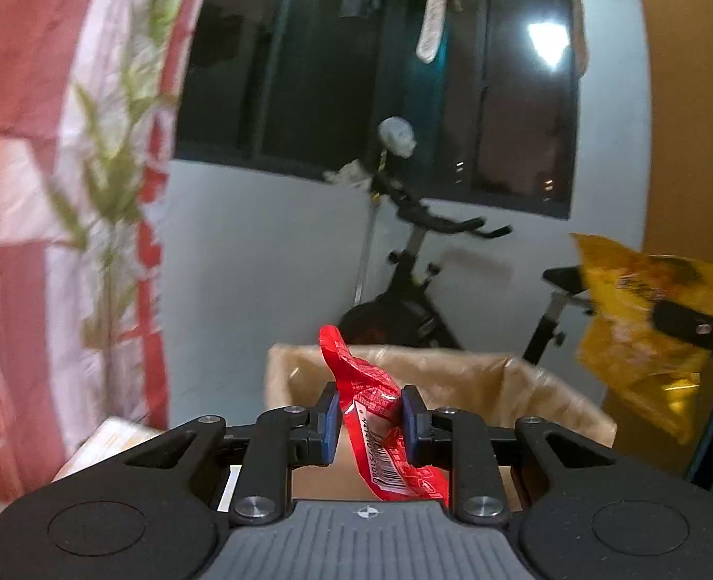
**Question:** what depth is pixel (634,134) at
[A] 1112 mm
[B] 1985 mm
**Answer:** A

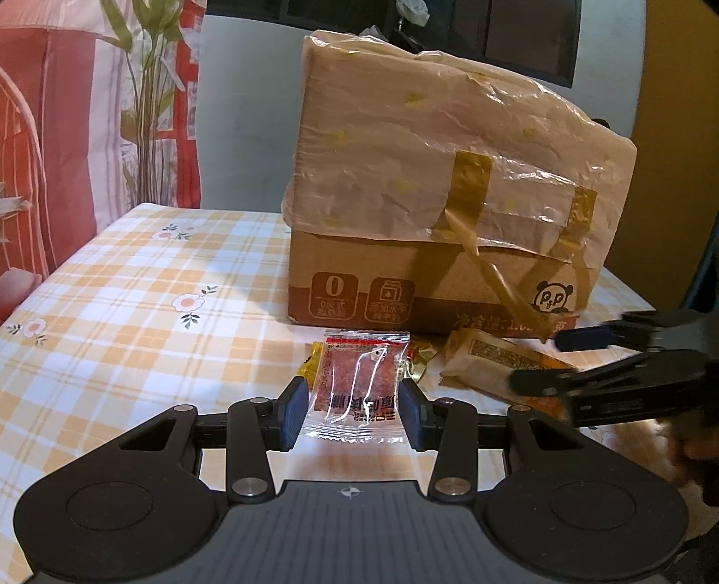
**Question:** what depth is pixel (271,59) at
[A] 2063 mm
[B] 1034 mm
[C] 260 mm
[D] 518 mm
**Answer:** B

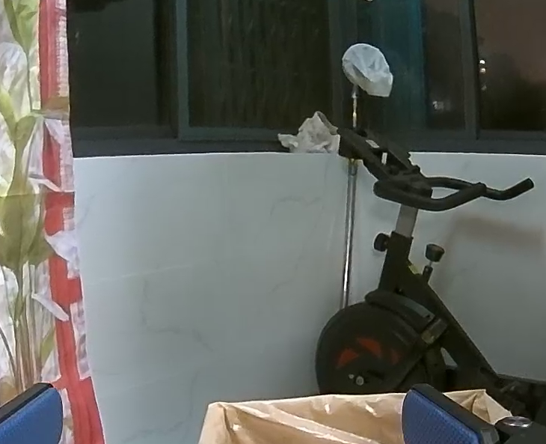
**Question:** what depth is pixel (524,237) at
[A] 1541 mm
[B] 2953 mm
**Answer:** A

